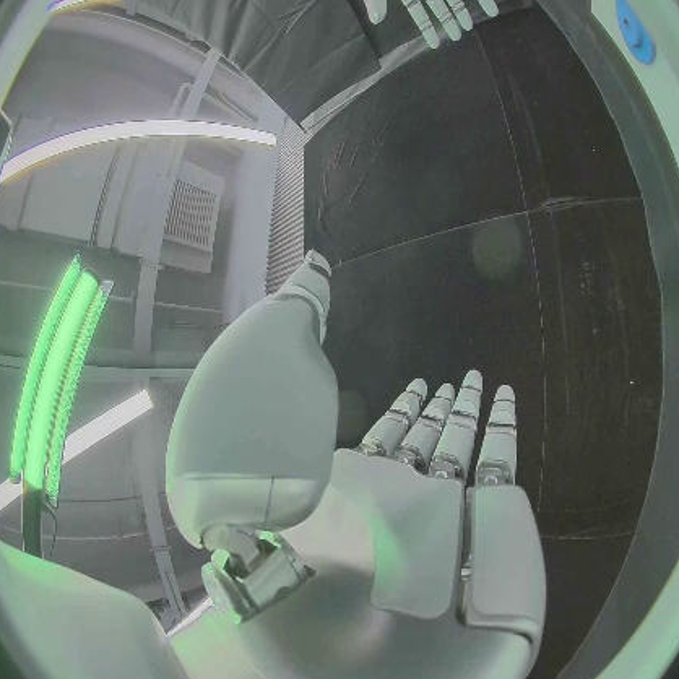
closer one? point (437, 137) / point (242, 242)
point (437, 137)
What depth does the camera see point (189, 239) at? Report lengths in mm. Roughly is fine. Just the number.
1646
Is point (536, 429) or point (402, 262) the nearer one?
point (536, 429)
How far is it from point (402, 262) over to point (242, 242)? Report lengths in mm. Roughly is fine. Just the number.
1634
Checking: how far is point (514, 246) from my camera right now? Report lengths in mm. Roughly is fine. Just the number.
469
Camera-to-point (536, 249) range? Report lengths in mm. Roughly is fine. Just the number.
420
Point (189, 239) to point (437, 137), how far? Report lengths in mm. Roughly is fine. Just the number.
1997
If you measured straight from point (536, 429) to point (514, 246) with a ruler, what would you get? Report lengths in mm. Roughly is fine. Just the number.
398
